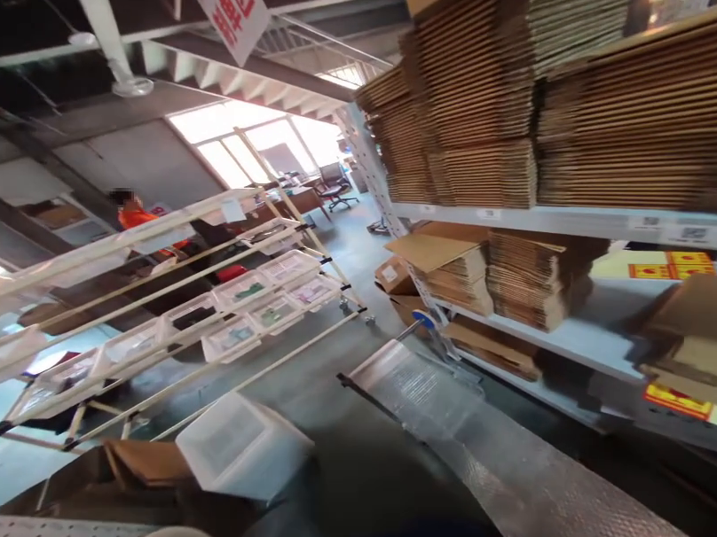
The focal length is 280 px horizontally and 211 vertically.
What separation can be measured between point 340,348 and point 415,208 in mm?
1474

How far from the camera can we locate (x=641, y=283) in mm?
816

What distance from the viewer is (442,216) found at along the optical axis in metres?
0.716

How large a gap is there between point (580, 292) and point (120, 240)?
5.752 ft

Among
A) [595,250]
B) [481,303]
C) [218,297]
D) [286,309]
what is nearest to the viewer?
[595,250]

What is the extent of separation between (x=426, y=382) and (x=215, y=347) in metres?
1.522

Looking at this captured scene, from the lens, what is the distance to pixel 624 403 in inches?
32.01

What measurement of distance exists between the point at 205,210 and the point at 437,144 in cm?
108.1

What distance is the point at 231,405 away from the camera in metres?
1.402

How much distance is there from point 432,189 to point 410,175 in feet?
0.317

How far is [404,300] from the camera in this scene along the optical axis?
149.2 cm

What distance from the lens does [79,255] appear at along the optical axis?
1281 mm

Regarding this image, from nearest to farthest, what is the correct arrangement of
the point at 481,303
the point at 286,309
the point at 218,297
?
the point at 481,303 → the point at 218,297 → the point at 286,309

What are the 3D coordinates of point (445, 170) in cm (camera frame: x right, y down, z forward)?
(17.9, -26.2, 57.2)

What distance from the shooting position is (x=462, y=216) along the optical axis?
0.650 meters

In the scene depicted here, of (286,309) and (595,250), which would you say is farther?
(286,309)

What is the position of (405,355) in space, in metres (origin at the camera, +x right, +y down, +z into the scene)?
(0.191, 0.462, 1.079)

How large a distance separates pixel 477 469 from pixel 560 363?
0.583m

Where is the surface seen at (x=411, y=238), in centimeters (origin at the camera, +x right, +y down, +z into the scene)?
(16.6, -11.9, 85.8)

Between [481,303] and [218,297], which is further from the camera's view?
[218,297]

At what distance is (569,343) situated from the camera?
0.727 meters

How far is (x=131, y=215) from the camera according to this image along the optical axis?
300.3 centimetres

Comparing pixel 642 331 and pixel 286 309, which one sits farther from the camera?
pixel 286 309
